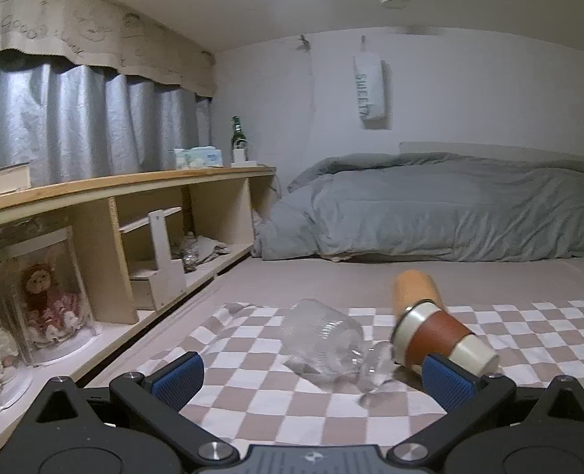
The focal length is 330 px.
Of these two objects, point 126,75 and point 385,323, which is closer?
point 385,323

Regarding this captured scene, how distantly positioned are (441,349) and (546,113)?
1.53 metres

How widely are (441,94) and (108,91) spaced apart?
1311mm

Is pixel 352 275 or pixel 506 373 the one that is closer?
pixel 506 373

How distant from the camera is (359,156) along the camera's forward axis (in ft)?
4.39

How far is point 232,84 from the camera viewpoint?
4.894 ft

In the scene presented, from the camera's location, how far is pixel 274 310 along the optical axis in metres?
0.55

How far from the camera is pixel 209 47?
1384 millimetres

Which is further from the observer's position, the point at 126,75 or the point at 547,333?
the point at 126,75

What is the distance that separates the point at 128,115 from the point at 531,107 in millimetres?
1672

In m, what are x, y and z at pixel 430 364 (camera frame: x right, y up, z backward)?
(0.056, -0.050, -0.117)

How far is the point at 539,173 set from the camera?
42.34 inches

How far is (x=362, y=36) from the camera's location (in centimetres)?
129.4

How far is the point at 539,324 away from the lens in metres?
0.38

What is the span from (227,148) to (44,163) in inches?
38.16

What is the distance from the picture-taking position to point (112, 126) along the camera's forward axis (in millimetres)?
916

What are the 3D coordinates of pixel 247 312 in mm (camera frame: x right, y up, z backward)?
(-79, -130, -561)

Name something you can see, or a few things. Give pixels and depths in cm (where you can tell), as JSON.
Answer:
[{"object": "beige valance", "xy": [48, 26]}, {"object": "white pouch", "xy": [370, 90], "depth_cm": 125.2}]
